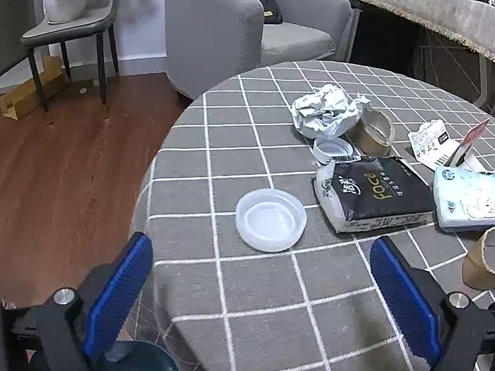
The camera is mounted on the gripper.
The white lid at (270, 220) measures 4 centimetres across.
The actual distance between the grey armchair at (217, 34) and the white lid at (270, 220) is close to 84 centimetres.
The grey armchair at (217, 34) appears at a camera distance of 88 centimetres.
